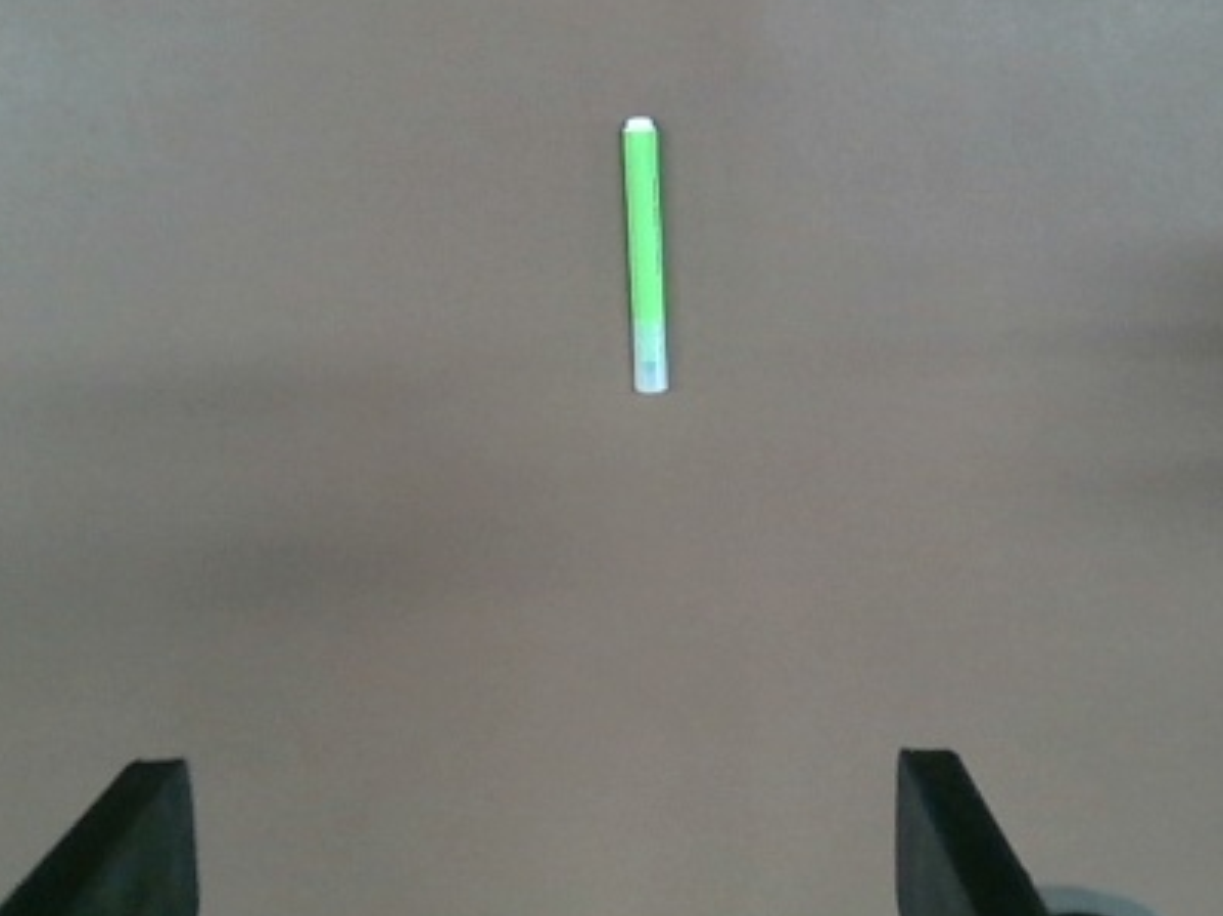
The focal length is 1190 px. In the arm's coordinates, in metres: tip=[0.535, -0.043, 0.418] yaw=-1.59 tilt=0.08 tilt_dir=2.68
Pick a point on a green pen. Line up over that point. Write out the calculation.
Green pen: pixel (639, 136)
Going straight down, the gripper lands at: (634, 314)
Error right in the image ≈ 0.003 m
Error up in the image ≈ 0.086 m
Image right, in the arm's axes = (cos(yaw), sin(yaw)) = (cos(-1.59), sin(-1.59)) = (-0.019, -1.000)
Image up, in the arm's axes = (-sin(yaw), cos(yaw)) = (1.000, -0.019)
Move = error right × image right + error up × image up = 0.003 × (-0.019, -1.000) + 0.086 × (1.000, -0.019) = (0.086, -0.005) m
New position = tip + move = (0.535, -0.043) + (0.086, -0.005) = (0.621, -0.048) m
Length of the move = √(0.086² + (-0.005)²) = 0.086 m
Lined up already (within 0.02 m)? 0.086 ≥ 0.02, so no
